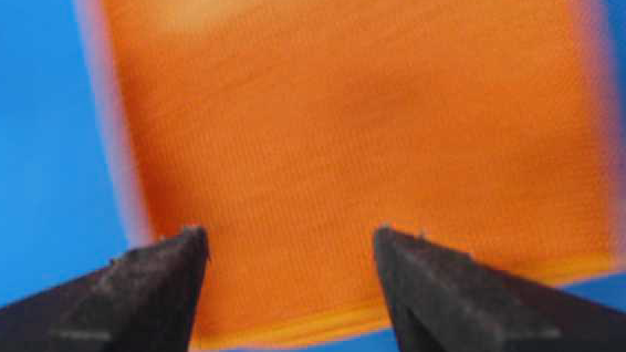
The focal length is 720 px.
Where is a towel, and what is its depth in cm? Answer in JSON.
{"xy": [351, 110], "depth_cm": 21.9}
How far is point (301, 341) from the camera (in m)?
0.22
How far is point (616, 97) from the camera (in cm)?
20.3
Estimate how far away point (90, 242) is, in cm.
24.5
